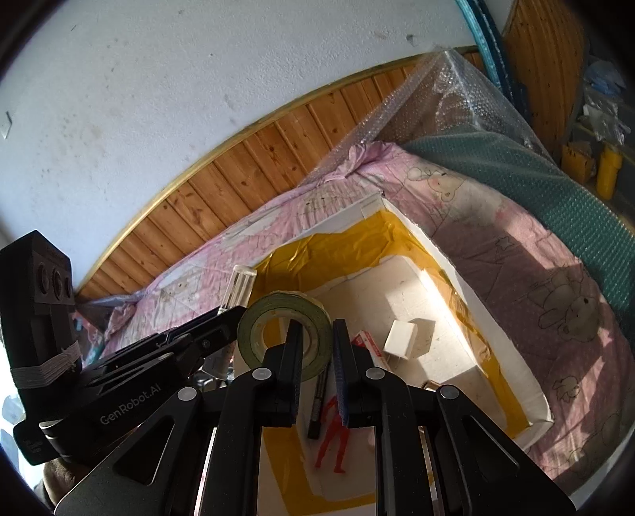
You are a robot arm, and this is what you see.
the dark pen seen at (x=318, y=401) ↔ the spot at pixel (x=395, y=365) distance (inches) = 4.1
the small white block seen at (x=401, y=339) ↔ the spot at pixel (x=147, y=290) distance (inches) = 34.2
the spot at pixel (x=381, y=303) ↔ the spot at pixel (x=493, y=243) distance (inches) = 7.5
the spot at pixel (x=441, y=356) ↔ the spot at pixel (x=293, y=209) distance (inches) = 19.0
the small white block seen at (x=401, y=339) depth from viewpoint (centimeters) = 25.9
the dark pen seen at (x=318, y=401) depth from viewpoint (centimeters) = 26.3
